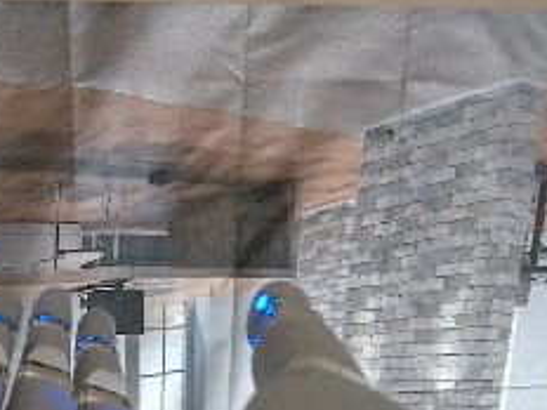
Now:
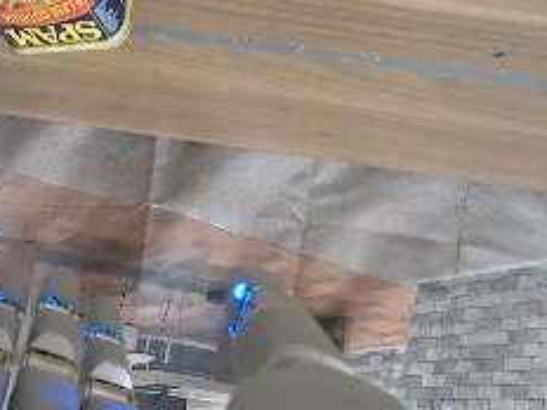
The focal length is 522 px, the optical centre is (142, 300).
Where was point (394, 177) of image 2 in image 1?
[334, 14]
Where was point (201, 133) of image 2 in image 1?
out of view
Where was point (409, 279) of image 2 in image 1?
[355, 127]
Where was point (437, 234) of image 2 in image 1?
[381, 73]
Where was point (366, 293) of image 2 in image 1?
[313, 149]
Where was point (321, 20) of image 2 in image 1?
out of view
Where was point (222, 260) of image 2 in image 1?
[161, 137]
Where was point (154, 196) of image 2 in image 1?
[76, 74]
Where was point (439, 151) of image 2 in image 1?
out of view
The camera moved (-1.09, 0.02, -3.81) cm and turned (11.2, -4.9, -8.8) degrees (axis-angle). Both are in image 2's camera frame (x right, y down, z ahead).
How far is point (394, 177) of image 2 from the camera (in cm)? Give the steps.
In image 1: (334, 14)
Lens distortion: small, but non-square pixels can throw off triangulation
Estimated depth ≈ 71.0 cm
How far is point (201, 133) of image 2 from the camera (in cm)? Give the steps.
In image 1: out of view, so can't triangulate
Estimated depth ≈ 64.6 cm
